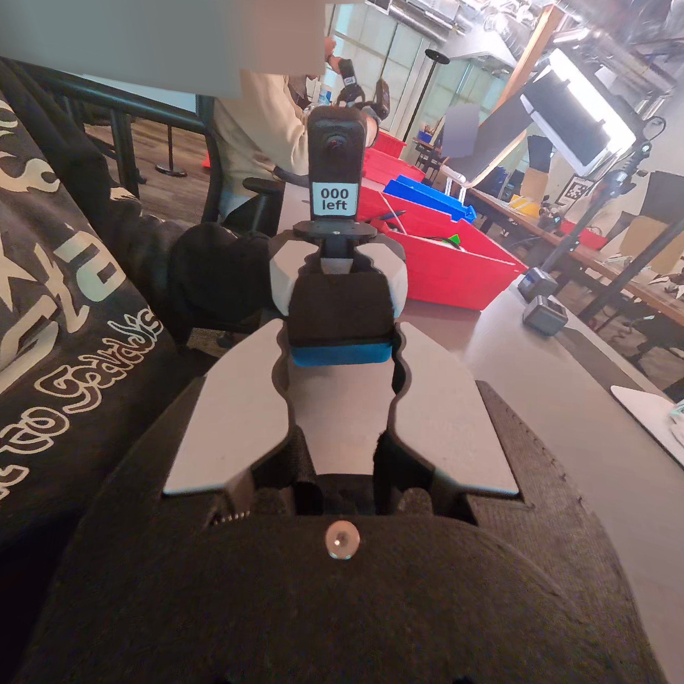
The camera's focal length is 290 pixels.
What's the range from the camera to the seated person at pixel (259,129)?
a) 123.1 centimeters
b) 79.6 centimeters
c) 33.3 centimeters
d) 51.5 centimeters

b) 79.6 centimeters

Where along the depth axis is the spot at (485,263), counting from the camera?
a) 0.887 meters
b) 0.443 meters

b) 0.443 meters

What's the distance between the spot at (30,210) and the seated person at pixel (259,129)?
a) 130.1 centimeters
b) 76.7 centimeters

b) 76.7 centimeters

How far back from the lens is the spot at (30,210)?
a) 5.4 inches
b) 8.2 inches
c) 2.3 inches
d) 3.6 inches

b) 8.2 inches

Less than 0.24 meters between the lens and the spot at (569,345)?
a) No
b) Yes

a) No

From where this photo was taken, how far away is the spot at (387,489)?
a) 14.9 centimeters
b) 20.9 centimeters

b) 20.9 centimeters

